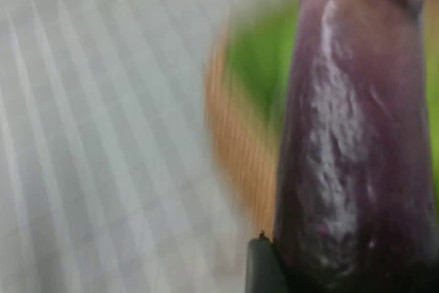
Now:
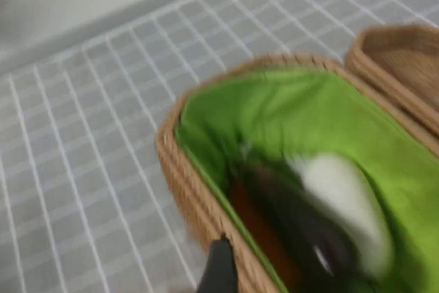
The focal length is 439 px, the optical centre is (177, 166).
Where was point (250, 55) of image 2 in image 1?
hidden
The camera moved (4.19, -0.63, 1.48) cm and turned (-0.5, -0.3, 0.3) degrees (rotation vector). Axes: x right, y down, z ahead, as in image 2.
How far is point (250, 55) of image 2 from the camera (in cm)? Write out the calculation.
Same point in image 1: hidden, so can't triangulate
Estimated depth ~ 57.8 cm
